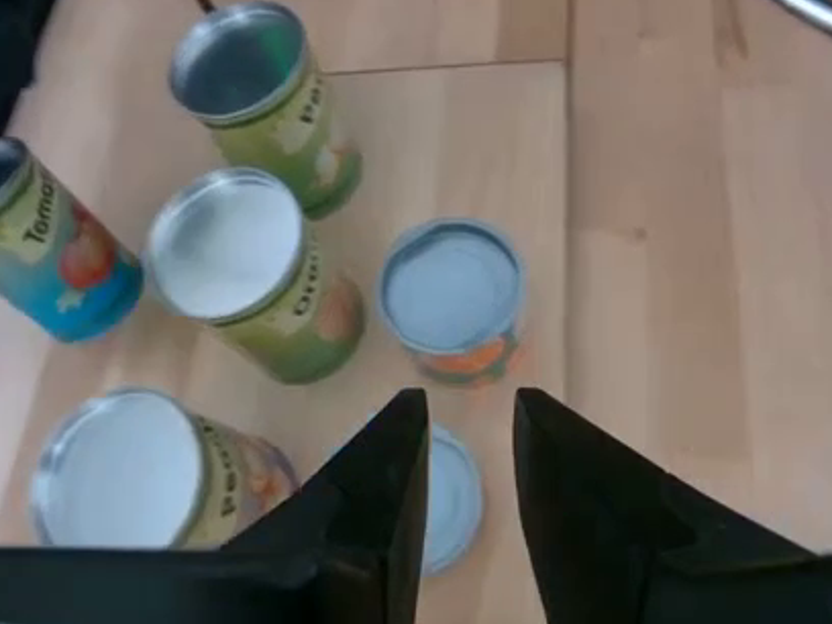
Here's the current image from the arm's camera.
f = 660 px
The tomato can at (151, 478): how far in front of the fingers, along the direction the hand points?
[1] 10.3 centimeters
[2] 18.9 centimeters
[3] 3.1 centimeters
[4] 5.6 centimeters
1
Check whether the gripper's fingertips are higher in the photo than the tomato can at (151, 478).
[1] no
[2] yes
2
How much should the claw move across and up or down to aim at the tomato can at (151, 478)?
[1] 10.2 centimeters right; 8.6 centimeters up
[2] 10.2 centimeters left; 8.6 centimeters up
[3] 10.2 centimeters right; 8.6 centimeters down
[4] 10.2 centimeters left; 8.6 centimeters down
4
